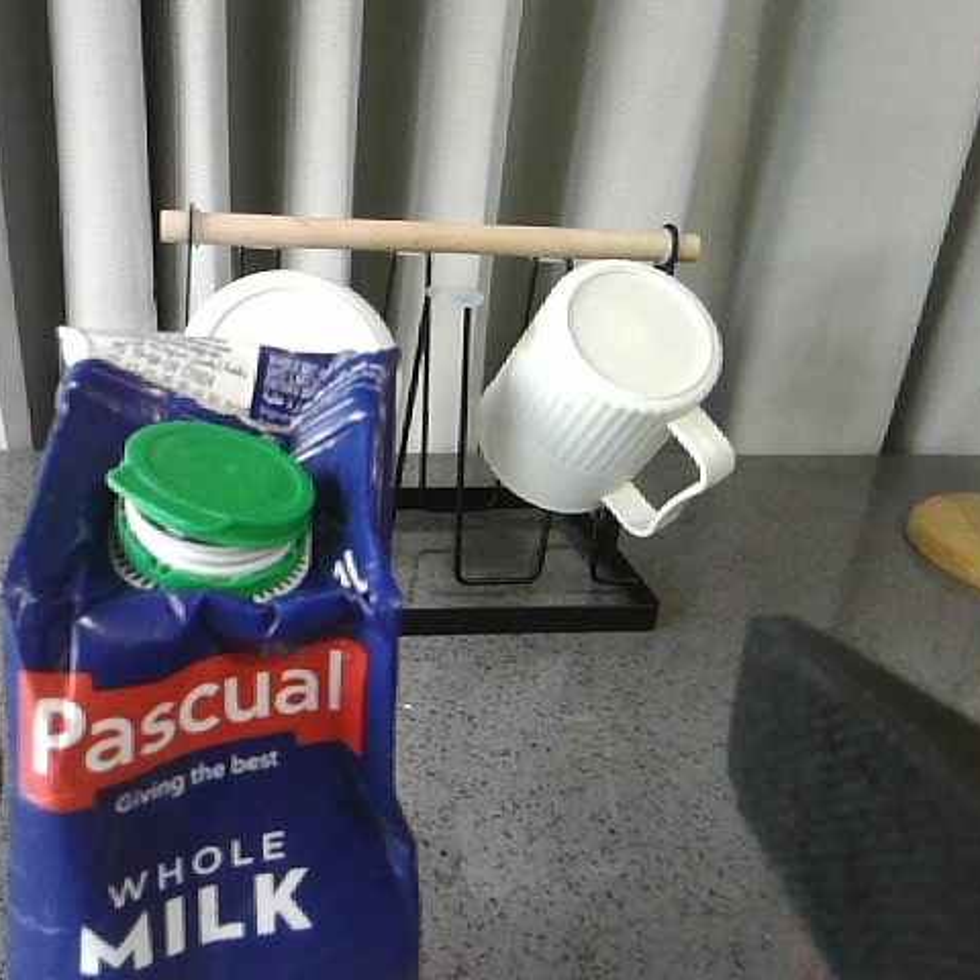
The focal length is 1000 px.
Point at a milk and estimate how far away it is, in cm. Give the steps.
Location: (213, 799)
Endpoints: (4, 674), (394, 665)
Apparent span = sqrt((394 - 4)^2 + (674 - 665)^2) = 390 px
True span: about 5.5 cm
Depth = focal length * true span / apparent span = 1000 * 5.5 / 390 = 14.1 cm
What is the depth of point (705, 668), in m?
0.45
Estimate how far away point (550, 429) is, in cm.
42.6
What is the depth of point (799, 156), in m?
0.62
